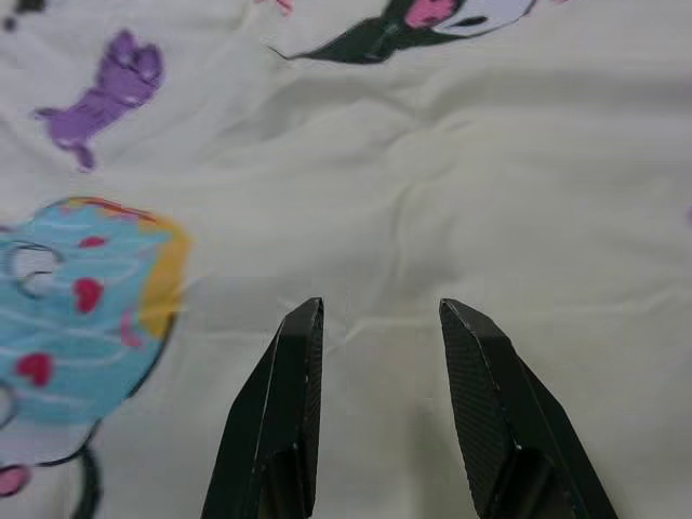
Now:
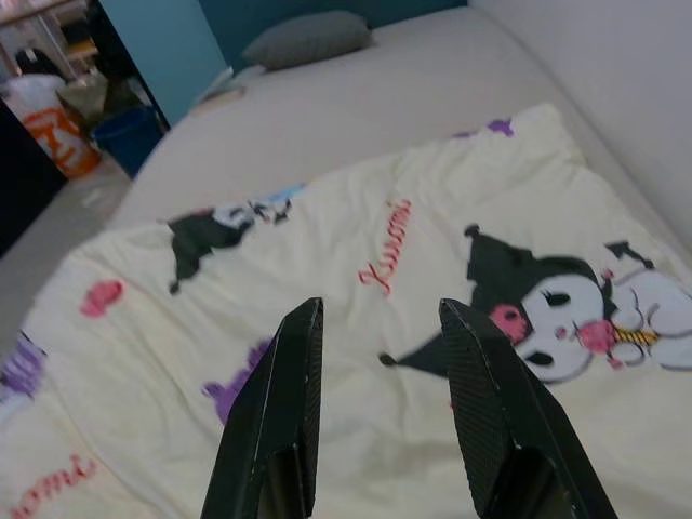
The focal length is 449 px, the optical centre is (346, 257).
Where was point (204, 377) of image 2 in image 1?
[35, 101]
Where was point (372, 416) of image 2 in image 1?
[239, 85]
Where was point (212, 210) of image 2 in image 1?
out of view
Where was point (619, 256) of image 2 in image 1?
out of view
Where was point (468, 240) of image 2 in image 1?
out of view
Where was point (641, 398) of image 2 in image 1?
[594, 23]
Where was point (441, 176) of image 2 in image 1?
out of view
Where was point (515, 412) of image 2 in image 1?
on the gripper
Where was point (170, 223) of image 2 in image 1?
out of view
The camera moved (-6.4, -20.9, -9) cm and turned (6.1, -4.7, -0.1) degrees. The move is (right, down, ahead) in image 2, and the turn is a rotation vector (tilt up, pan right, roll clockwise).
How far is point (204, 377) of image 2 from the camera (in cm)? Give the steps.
Same point in image 1: (35, 101)
Lens distortion: small
Without the rotation = (35, 101) rotated by (-6.1, 4.7, 0.1) degrees = (95, 159)
Parallax in y = 159 - 377 = -218 px
Pixels from centre = 159 - 257 = -98 px
Depth = (focal length * move down - pixels from centre * move ahead) / parallax = (449 * (-20.9) - (-98) * (-9)) / (-218) = (-9384.1 - 882) / (-218) = -10266.1 / (-218) = 47.1 cm
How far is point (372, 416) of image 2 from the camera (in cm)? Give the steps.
Same point in image 1: (239, 85)
Lens distortion: small
Without the rotation = (239, 85) rotated by (-6.1, 4.7, 0.1) degrees = (280, 140)
Parallax in y = 140 - 416 = -276 px
Pixels from centre = 140 - 257 = -117 px
Depth = (focal length * move down - pixels from centre * move ahead) / parallax = (449 * (-20.9) - (-117) * (-9)) / (-276) = (-9384.1 - 1053) / (-276) = -10437.1 / (-276) = 37.8 cm
